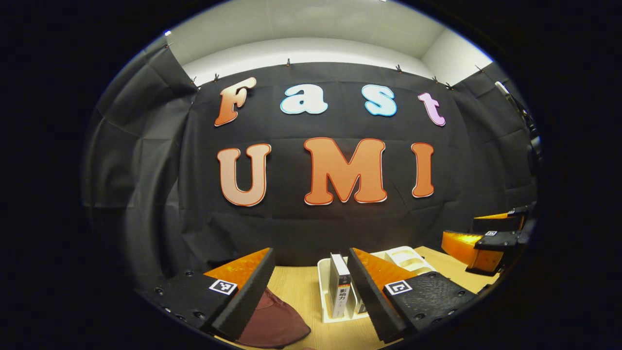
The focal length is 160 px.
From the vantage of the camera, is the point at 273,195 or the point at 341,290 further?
the point at 273,195

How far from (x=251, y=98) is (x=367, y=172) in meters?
0.747

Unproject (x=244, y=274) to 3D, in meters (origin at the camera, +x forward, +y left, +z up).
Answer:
(0.082, 0.046, -0.076)

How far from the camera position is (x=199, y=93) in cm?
72.0

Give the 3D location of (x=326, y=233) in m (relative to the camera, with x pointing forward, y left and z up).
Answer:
(0.686, -0.074, -0.294)

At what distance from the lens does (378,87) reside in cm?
70.7

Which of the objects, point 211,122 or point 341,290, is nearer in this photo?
point 341,290

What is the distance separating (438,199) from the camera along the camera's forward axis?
0.682 m

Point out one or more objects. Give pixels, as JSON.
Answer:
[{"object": "schoolbag", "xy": [271, 323]}, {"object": "white bookshelf", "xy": [328, 296]}]

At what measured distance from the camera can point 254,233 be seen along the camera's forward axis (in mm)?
696

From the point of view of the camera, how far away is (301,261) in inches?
27.55

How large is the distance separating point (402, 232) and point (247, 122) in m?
1.036

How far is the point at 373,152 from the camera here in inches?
26.82

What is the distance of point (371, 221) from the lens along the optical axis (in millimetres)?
680

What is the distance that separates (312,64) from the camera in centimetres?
73.9

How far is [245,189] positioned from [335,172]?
1.386 feet

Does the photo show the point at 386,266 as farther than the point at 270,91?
No

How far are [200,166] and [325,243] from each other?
2.627ft
